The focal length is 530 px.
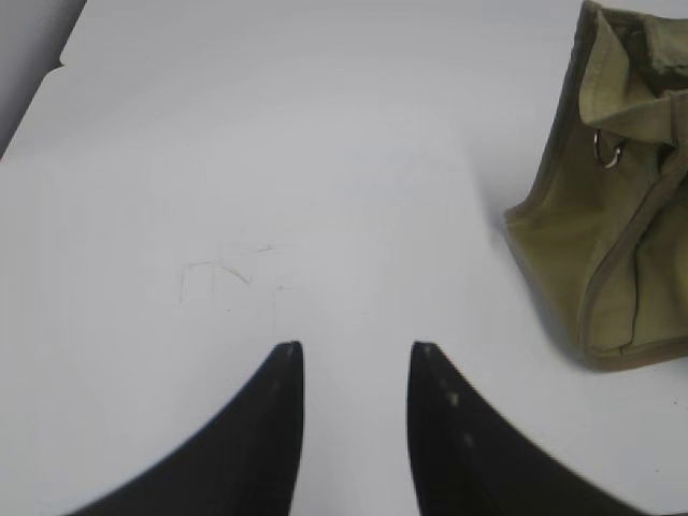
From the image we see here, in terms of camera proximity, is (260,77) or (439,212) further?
(260,77)

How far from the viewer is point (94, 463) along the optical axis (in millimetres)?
346

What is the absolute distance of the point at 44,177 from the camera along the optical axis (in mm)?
538

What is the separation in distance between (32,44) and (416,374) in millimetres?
771

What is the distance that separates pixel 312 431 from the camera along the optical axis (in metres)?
0.356

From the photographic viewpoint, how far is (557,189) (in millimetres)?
378

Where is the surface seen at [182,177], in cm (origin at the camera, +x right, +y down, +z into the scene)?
(-16.2, -6.3, 53.2)

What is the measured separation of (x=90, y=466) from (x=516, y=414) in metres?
0.282

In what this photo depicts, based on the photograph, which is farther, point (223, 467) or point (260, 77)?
point (260, 77)

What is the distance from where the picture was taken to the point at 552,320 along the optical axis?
406 mm

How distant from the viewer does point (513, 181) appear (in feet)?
1.676

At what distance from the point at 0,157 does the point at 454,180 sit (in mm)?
498

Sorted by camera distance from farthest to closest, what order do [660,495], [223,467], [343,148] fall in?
[343,148], [660,495], [223,467]

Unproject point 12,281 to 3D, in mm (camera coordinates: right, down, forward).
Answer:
(-279, 34, 450)

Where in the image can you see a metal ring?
(610, 151)

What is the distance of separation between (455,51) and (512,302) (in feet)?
1.272

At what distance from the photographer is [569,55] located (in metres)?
0.658

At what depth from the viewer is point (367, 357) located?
39.1 centimetres
